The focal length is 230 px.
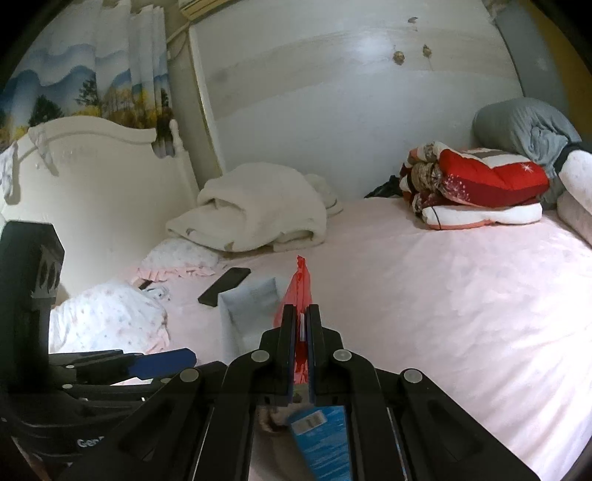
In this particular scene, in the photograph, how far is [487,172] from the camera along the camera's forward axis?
0.441 m

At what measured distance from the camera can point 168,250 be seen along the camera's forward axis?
755 mm

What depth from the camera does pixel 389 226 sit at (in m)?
0.700

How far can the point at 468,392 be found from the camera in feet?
0.594

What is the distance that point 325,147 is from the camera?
1.063 meters

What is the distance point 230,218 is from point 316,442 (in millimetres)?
735

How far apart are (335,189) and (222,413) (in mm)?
1184

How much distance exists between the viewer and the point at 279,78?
0.923 m

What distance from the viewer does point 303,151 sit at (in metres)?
1.093

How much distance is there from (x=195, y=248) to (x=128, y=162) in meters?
0.541

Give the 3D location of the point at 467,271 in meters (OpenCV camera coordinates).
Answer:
(0.350, 0.041, 0.382)

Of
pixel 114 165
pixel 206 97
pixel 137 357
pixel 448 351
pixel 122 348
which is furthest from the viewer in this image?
pixel 206 97

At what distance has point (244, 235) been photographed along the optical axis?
72.3cm

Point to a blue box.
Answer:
(326,440)

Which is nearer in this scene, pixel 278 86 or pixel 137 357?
pixel 137 357

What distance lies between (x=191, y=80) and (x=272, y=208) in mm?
1056

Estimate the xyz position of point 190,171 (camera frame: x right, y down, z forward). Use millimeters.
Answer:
(-632, -463, 1143)

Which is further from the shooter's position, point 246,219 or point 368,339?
point 246,219
